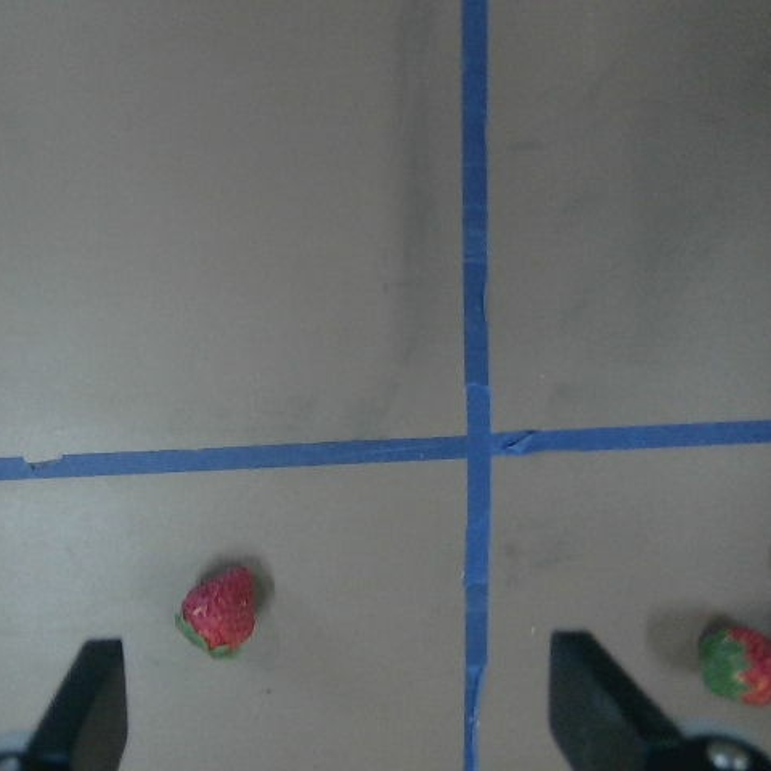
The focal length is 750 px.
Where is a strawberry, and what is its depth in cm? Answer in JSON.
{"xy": [219, 611], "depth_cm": 29.6}
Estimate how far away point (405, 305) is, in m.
0.299
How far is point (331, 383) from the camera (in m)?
0.305
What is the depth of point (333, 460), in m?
0.311
